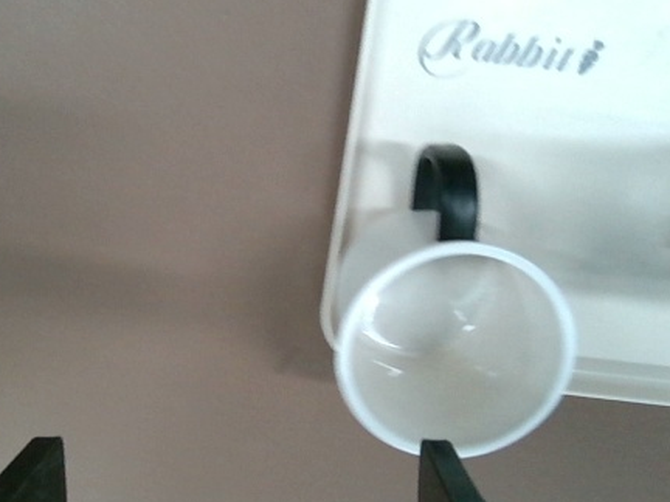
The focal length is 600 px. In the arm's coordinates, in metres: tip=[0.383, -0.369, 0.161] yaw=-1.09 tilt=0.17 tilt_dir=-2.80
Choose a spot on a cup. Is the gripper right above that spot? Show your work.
Cup: at (455, 330)
Going straight down, the gripper lands at: (267, 281)
Offset right in the picture ≈ 0.101 m
Offset up in the picture ≈ -0.027 m
Picture right, in the arm's axes = (cos(yaw), sin(yaw)) = (cos(-1.09), sin(-1.09)) = (0.462, -0.887)
Picture up, in the arm's axes = (-sin(yaw), cos(yaw)) = (0.887, 0.462)
Move = offset right × picture right + offset up × picture up = 0.101 × (0.462, -0.887) + (-0.027) × (0.887, 0.462) = (0.023, -0.102) m
Target = tip + move = (0.383, -0.369) + (0.023, -0.102) = (0.406, -0.471) m
Distance to move = √(0.023² + (-0.102)²) = 0.105 m
Lined up (within 0.02 m)? 0.105 ≥ 0.02, so no
